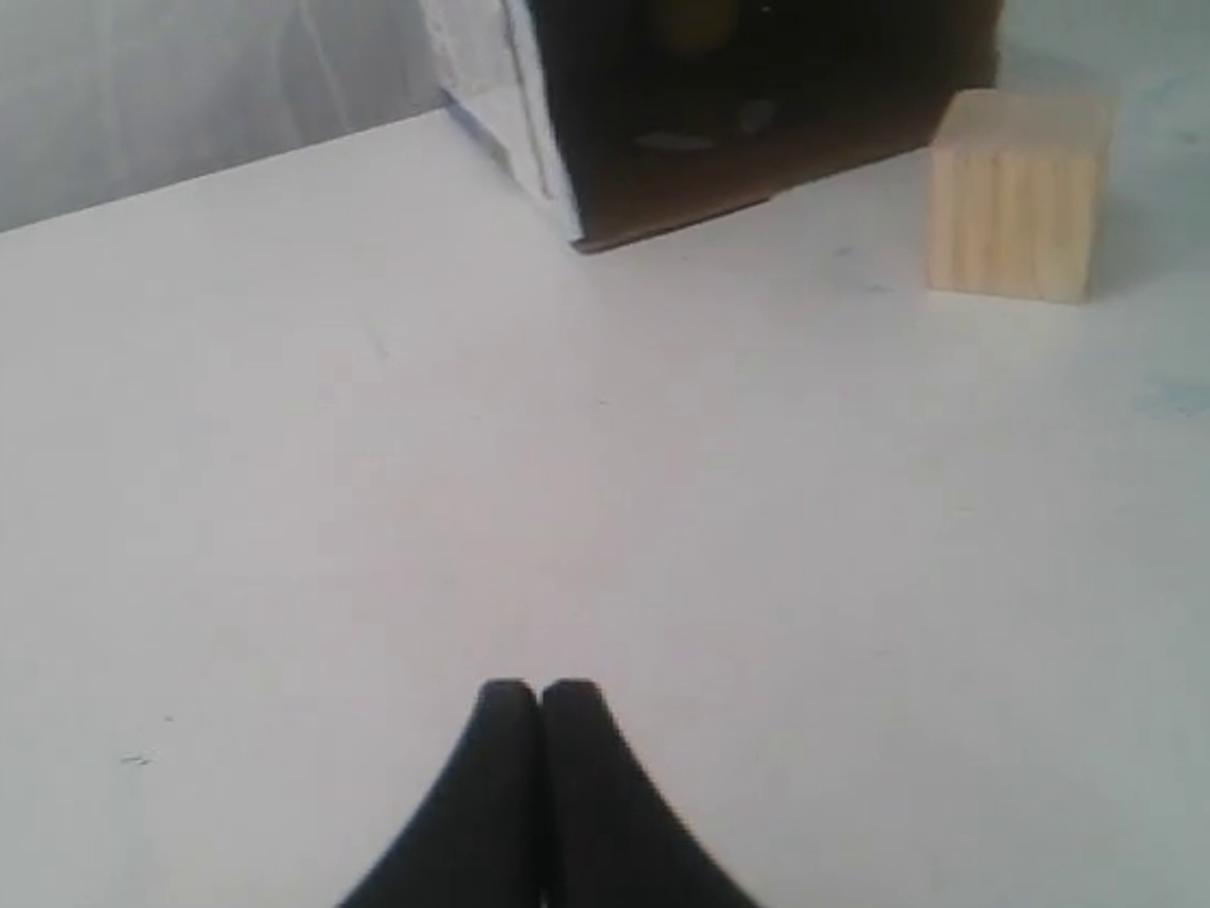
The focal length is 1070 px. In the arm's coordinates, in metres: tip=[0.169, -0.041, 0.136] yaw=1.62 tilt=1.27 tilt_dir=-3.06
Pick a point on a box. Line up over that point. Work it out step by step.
Box: at (507, 87)
Going straight down, the gripper lands: below the image
Gap right in the image ≈ -0.018 m
Gap up in the image ≈ 0.434 m
Image right, in the arm's axes = (cos(yaw), sin(yaw)) = (cos(1.62), sin(1.62)) = (-0.049, 0.999)
Image up, in the arm's axes = (-sin(yaw), cos(yaw)) = (-0.999, -0.049)
Move = gap right × image right + gap up × image up = -0.018 × (-0.049, 0.999) + 0.434 × (-0.999, -0.049) = (-0.433, -0.039) m
Target = tip + move = (0.169, -0.041) + (-0.433, -0.039) = (-0.264, -0.080) m
Distance to move = √((-0.433)² + (-0.039)²) = 0.435 m
Already lined up (within 0.02 m)? 0.435 ≥ 0.02, so no
